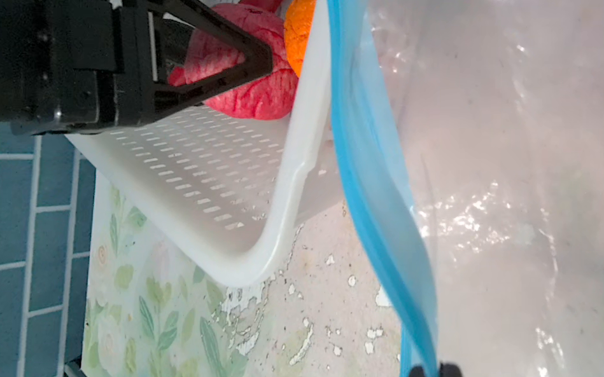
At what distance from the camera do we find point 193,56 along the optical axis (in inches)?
10.86

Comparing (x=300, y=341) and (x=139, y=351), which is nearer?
(x=300, y=341)

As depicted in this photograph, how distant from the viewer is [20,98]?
21.0 cm

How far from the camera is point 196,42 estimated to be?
0.272 m

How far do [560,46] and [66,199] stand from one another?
64.9 centimetres

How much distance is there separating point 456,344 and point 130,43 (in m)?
0.210

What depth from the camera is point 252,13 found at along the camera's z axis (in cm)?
26.9

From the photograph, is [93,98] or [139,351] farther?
[139,351]

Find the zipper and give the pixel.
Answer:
[370,166]

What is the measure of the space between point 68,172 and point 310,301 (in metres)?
0.463

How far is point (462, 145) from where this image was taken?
0.734ft

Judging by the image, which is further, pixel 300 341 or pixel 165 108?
pixel 300 341

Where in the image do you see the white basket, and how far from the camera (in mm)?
(296, 138), 167 mm

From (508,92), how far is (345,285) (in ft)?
0.538

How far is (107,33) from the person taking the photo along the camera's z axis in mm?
200

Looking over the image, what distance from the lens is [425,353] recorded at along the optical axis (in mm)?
85

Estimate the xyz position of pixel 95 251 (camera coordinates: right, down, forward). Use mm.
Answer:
(-239, 68, 644)

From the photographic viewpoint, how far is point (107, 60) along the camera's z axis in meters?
0.200

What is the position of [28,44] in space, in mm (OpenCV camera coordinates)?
(-102, -55, 204)
